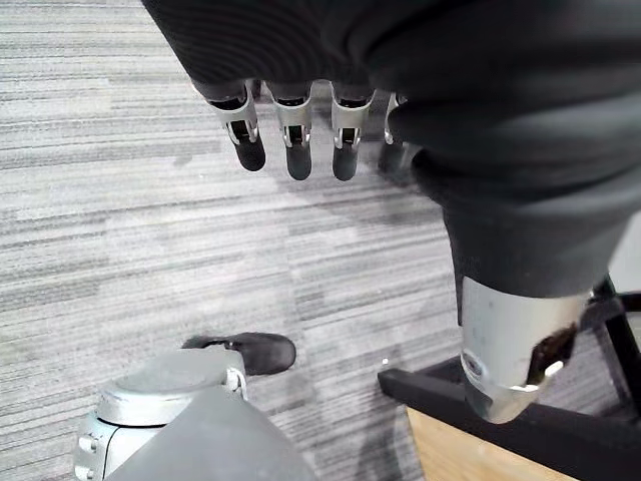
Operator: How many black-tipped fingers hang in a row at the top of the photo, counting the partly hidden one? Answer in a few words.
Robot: Four fingers
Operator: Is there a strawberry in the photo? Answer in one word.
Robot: No
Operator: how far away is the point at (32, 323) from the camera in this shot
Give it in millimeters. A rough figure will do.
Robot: 521
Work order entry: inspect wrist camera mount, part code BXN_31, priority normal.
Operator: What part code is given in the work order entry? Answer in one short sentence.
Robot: The part code is BXN_31.
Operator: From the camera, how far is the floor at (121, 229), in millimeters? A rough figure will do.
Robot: 585
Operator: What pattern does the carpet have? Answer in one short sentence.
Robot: The carpet has uneven grey and whitish stripes.
